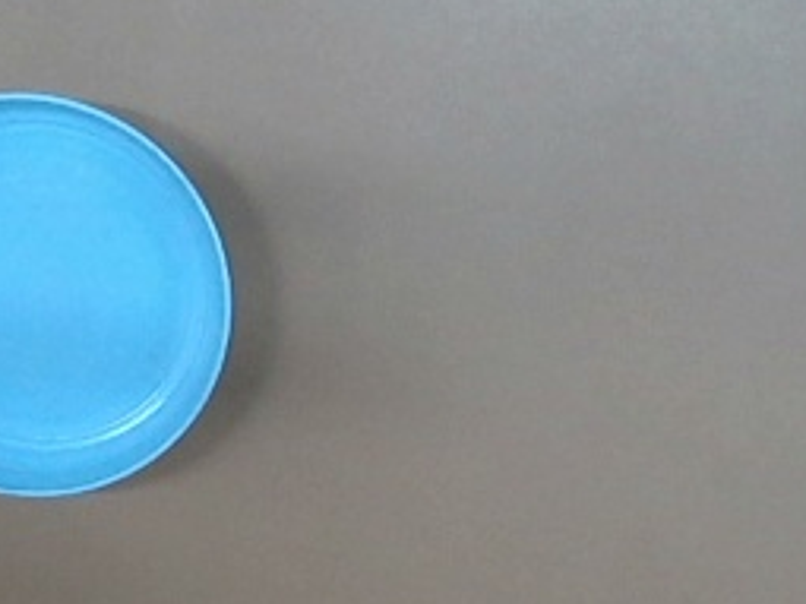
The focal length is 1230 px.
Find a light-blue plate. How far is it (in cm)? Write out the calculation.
Location: (23, 260)
Endpoints: (26, 96), (26, 494)
Size in pixels = 494 - 96 = 398 px
Actual size ≈ 19.4 cm
Distance from the camera = focal length × actual size / size in pixels = 1230 × 19.4 / 398 = 60.0 cm
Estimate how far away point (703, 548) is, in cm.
61.8
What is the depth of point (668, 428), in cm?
60.8
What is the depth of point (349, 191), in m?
0.59
